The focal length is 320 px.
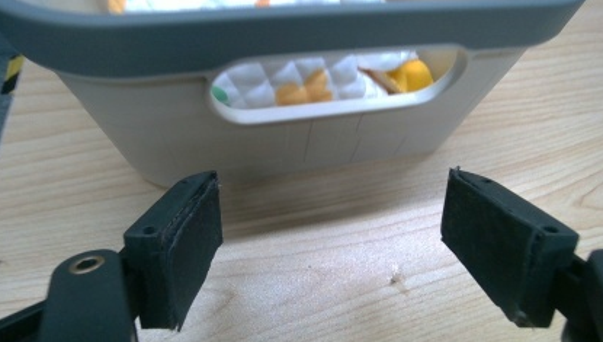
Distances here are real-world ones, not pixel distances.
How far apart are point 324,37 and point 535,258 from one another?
0.234 feet

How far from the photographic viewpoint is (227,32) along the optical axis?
7.7 cm

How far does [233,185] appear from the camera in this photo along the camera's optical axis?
0.154 metres

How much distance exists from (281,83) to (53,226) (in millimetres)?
117

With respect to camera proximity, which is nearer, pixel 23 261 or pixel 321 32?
pixel 321 32

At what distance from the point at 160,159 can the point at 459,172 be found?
0.108 metres

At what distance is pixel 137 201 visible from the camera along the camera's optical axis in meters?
0.145

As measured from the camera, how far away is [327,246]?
0.464 feet

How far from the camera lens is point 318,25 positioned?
82mm

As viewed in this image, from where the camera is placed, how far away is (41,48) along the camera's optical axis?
0.243 ft

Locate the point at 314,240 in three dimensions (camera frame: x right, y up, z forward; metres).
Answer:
(0.006, -0.031, 0.142)

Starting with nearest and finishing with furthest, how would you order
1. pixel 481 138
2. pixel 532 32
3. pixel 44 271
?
1. pixel 532 32
2. pixel 44 271
3. pixel 481 138

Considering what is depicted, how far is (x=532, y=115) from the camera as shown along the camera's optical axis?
0.201 m

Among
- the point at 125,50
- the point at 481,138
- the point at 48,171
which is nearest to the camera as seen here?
the point at 125,50

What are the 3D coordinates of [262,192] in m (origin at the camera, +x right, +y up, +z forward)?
(-0.019, -0.011, 0.154)

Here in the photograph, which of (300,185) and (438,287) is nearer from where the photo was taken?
(438,287)

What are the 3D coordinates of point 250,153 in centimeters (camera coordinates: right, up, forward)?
(-2.1, 0.7, 13.2)

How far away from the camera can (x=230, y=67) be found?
85 millimetres

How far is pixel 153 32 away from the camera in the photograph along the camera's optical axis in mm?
73

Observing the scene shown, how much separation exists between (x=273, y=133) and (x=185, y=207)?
5.3 centimetres

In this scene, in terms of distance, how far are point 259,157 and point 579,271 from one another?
108mm
